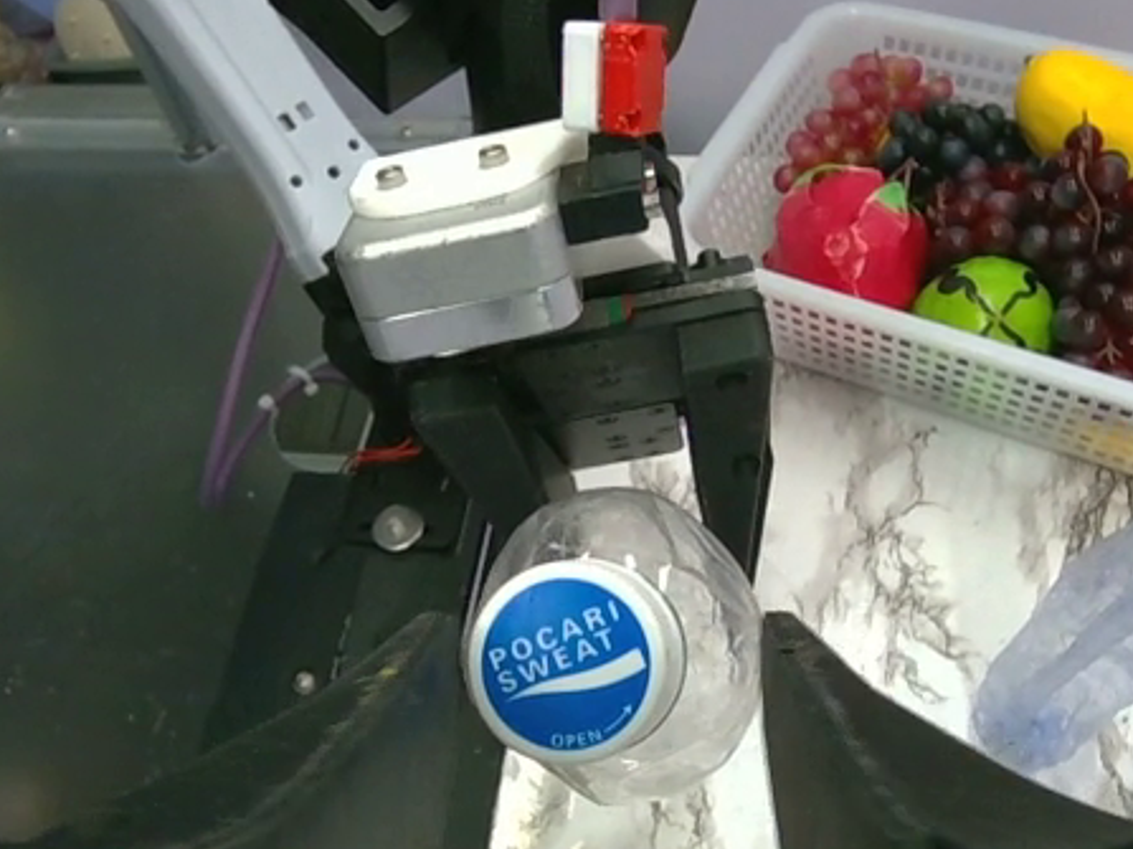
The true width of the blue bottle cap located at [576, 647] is three centimetres.
